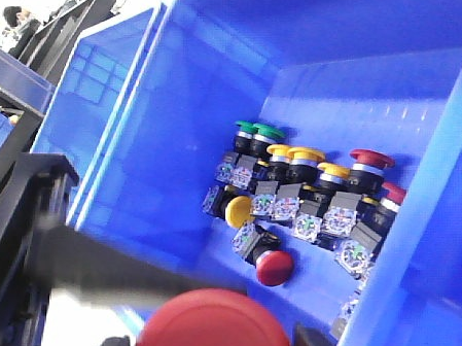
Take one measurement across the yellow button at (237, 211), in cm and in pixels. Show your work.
Actual size ≈ 3.2 cm
Opposite edges: (237, 197), (239, 228)
Size in the image = √((239 − 237)² + (228 − 197)²) = 31 px
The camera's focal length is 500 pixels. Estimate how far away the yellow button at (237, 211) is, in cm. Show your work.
Depth = focal length × actual size ÷ size in the image = 500 × 3.2 ÷ 31 = 51.6 cm
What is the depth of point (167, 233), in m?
0.598
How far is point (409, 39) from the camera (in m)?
0.412
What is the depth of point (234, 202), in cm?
52.9
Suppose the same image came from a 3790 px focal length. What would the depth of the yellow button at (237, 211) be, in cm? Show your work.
Depth = focal length × actual size ÷ size in the image = 3790 × 3.2 ÷ 31 = 391.2 cm
